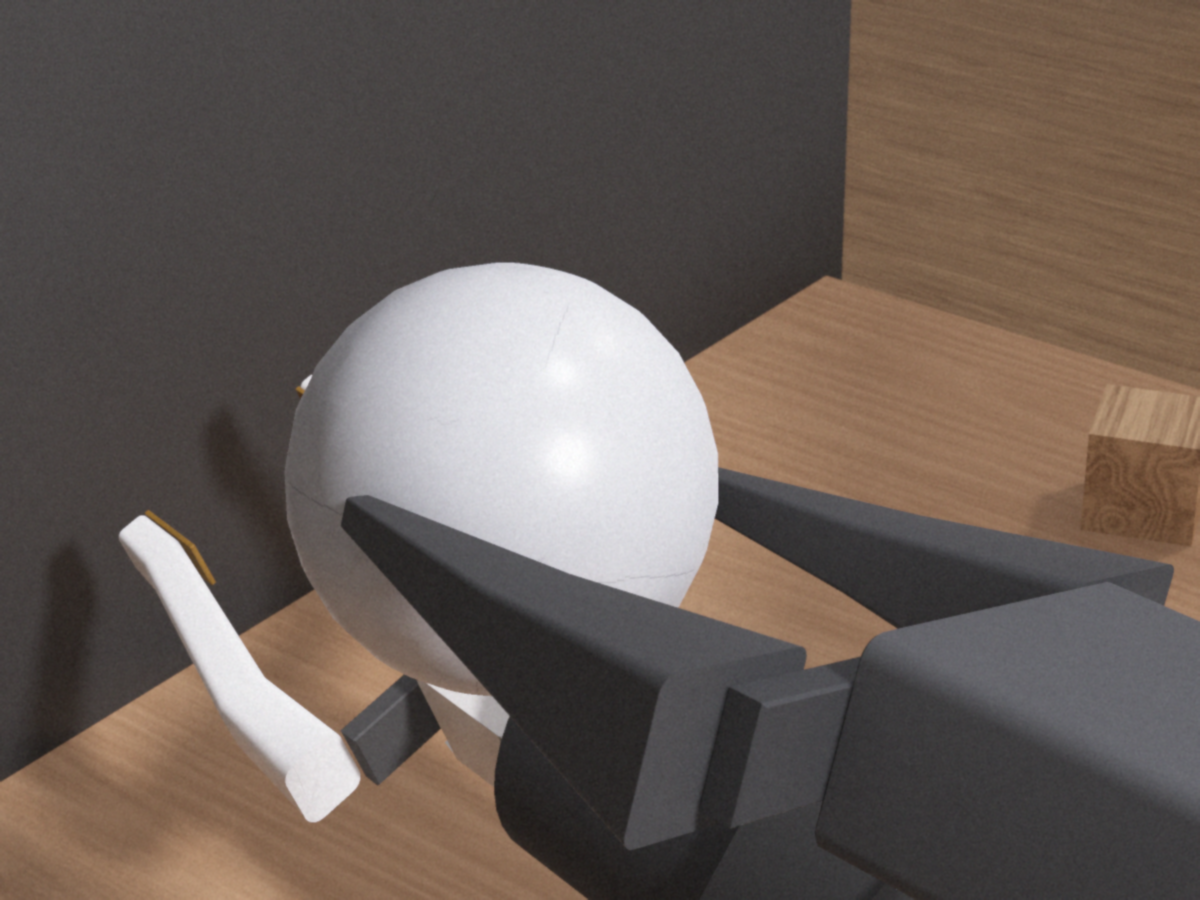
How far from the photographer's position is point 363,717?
634mm

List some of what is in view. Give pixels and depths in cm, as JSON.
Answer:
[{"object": "ball", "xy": [501, 446], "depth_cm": 36.5}]

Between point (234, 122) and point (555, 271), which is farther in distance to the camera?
point (234, 122)

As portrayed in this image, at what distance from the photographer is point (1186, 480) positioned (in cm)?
86.0

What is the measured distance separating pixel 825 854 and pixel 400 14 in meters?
0.37

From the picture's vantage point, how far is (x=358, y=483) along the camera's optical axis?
0.37 metres

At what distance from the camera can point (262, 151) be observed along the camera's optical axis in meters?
0.77

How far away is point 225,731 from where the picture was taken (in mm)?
785

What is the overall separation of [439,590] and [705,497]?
6.0cm

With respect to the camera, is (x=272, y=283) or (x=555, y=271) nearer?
(x=555, y=271)

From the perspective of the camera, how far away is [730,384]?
3.212 ft

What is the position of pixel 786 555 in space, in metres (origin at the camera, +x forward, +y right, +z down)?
(0.405, 0.029, 0.017)

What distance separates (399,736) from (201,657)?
61mm

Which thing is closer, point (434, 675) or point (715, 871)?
point (434, 675)

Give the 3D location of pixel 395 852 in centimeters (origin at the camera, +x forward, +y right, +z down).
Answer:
(73.2, -5.8, 11.4)

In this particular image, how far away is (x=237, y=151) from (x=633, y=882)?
0.956 feet

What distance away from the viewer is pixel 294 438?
0.39 metres

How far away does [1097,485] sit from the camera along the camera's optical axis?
87.1 centimetres
